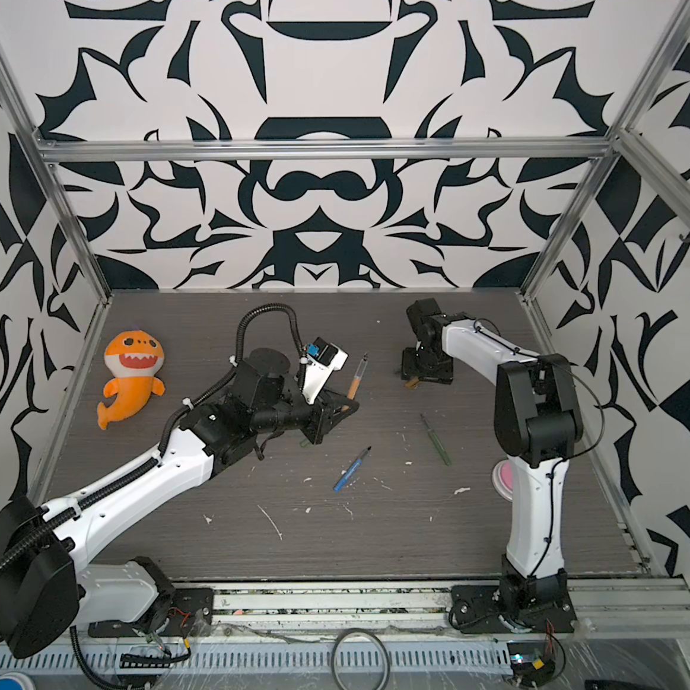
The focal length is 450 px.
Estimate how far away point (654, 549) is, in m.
0.855
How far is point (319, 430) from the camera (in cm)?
65.0
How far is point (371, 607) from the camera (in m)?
0.762
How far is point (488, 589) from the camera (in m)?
0.770
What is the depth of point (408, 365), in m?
0.968
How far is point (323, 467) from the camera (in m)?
0.919
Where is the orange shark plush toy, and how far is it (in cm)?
(134, 358), 98.8 cm
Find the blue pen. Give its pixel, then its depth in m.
(352, 469), 0.912 m
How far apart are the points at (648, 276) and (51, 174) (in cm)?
125.5
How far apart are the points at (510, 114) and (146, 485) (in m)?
0.971
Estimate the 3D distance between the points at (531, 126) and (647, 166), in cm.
23.3
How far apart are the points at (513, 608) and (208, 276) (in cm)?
100.4
